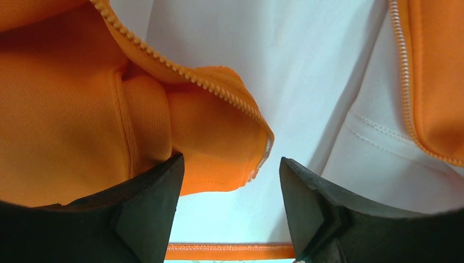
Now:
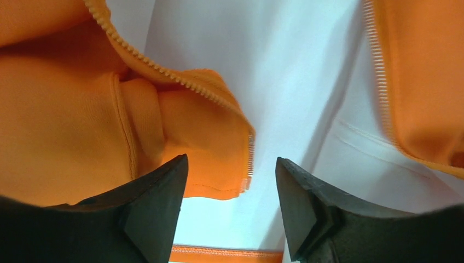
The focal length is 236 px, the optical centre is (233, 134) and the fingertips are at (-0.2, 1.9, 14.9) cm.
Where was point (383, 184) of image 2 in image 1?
[400, 181]
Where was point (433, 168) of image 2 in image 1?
[454, 165]
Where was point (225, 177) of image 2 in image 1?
[234, 172]
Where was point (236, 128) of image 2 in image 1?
[253, 130]
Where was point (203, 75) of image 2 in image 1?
[219, 73]
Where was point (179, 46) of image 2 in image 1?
[185, 36]
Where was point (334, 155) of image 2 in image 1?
[348, 150]
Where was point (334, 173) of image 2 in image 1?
[348, 169]
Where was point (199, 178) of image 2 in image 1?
[206, 174]
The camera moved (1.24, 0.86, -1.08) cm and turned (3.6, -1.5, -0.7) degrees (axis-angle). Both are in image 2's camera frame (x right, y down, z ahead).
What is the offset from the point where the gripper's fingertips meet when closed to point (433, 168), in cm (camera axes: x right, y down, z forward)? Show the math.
In image 1: (454, 165)
Lens distortion: small
Without the rotation = (454, 165) rotated by (-3.6, 1.5, 0.7) degrees = (468, 184)
Shift in x = 468 - 433 = 35 px
Pixels from centre = 468 - 233 = 235 px
Depth = (focal length * move right - pixels from centre * move ahead) / shift = (236 * 1.24 - 235 * (-1.08)) / 35 = (292.64 - (-253.8)) / 35 = 546.44 / 35 = 15.6 cm
Right of the camera: about 13.5 cm
Down from the camera: about 2.3 cm
Offset = (right, down, depth) - fingertips = (13.5, 2.3, 15.6) - (-0.2, 1.9, 14.9) = (13.7, 0.4, 0.7) cm
Between the fingers? no
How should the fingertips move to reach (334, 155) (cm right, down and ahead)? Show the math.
In image 1: (348, 150)
Lens distortion: small
Without the rotation = (348, 150) rotated by (-3.6, 1.5, 0.7) degrees = (356, 167)
Shift in x = 356 - 334 = 22 px
Pixels from centre = 356 - 233 = 123 px
Depth = (focal length * move right - pixels from centre * move ahead) / shift = (236 * 1.24 - 123 * (-1.08)) / 22 = (292.64 - (-132.84)) / 22 = 425.48 / 22 = 19.3 cm
Right of the camera = (x - centre x) * depth / focal length = (334 - 233) * 19.3 / 236 = 8.3 cm
Down from the camera = (y - centre y) * depth / focal length = (155 - 134) * 19.3 / 236 = 1.7 cm
Offset = (right, down, depth) - fingertips = (8.3, 1.7, 19.3) - (-0.2, 1.9, 14.9) = (8.5, -0.2, 4.4) cm
Between the fingers? no
